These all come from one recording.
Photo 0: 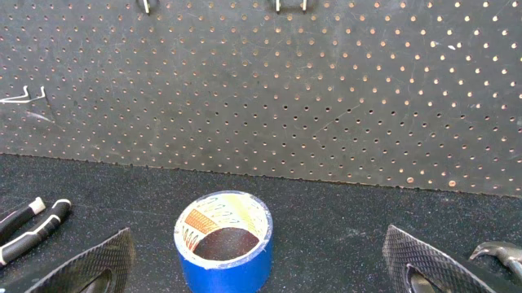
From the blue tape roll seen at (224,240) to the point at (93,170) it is 25.1 centimeters.
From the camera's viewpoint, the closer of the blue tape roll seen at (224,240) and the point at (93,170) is the blue tape roll seen at (224,240).
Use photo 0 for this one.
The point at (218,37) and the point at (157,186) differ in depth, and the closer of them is the point at (218,37).
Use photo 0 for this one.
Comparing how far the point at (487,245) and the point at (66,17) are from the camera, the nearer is the point at (487,245).
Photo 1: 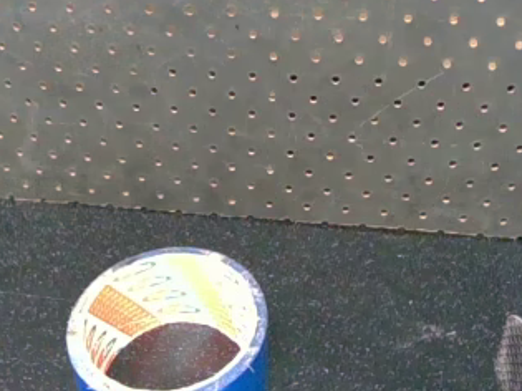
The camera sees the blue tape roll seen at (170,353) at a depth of 29.0 centimeters.
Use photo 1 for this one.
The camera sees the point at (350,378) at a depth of 27.7 centimeters.
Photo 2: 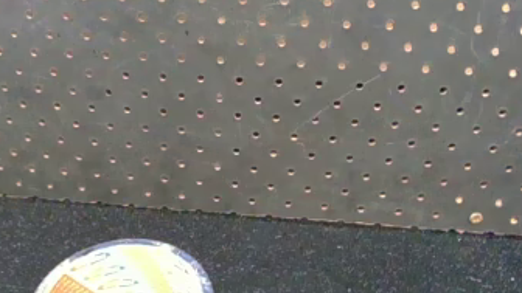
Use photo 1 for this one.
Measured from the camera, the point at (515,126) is 32.7 centimeters away.
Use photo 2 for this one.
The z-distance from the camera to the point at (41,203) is 37.4 centimeters.
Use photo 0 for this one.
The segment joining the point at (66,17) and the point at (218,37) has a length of 19.8 centimeters.
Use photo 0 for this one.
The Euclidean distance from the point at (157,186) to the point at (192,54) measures 18.1 centimeters.
